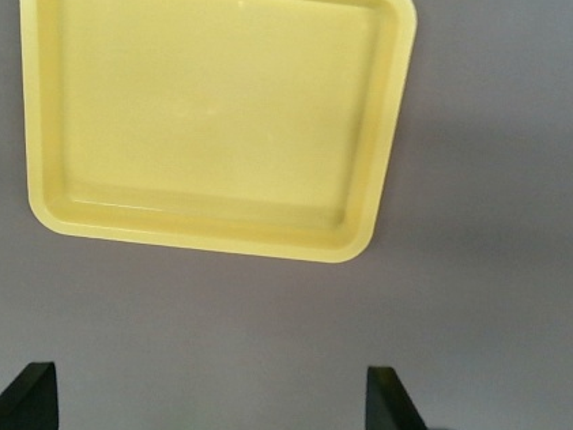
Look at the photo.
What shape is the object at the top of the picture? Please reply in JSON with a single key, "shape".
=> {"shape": "rectangle with rounded corners"}
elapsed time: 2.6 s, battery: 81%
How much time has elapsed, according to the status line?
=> The elapsed time is 2.6 s.
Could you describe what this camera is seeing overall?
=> A shallow yellow tray with rounded corners lies on a plain grey surface, and its top edge is cut off by the frame. The tray is empty. Two dark gripper fingers poke in at the bottom of the picture.
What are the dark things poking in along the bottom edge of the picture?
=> They look like the two fingers of the gripper.
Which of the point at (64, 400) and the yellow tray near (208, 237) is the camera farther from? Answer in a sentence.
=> I think the point at (64, 400).
